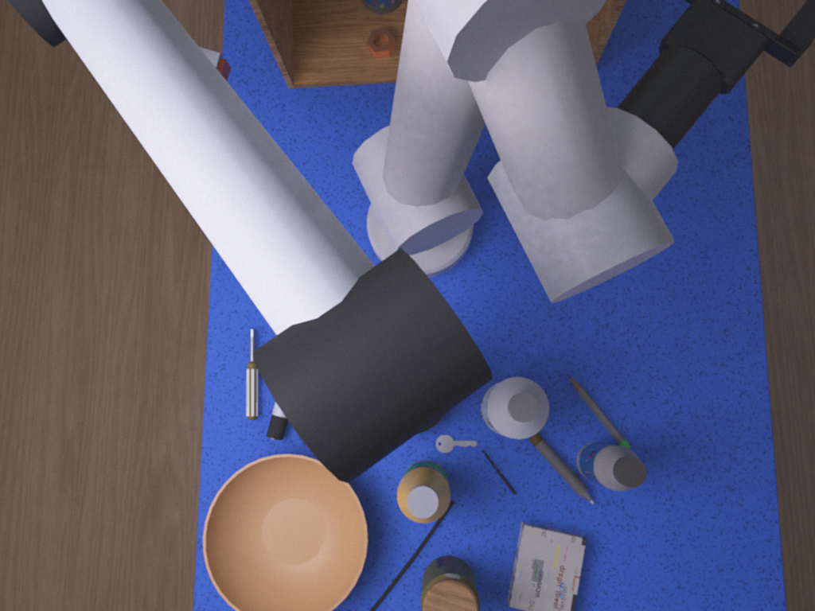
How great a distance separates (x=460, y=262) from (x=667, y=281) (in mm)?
260

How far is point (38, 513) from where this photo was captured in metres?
1.457

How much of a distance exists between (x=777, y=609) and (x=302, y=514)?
56.6 centimetres

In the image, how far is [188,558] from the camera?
56.27 inches

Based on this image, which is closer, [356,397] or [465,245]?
[356,397]

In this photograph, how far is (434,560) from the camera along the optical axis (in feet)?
2.623

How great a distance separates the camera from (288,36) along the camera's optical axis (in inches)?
34.86

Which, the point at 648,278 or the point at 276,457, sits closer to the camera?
the point at 276,457

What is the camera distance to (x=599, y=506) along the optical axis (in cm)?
81.2

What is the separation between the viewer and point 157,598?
1.419 metres

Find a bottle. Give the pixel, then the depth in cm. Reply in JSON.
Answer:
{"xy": [515, 408], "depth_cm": 68.7}

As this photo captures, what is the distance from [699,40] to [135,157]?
136.9cm

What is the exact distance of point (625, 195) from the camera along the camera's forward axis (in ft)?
1.574

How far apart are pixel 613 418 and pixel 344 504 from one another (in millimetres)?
342

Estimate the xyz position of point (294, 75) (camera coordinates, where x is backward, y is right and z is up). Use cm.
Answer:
(-90.7, -15.2, 30.7)

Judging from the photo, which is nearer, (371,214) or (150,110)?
(150,110)

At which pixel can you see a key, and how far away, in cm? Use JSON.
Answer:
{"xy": [450, 443], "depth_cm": 82.7}

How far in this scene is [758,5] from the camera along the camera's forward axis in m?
1.573

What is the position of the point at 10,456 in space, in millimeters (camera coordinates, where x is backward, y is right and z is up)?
(-1478, -866, -329)
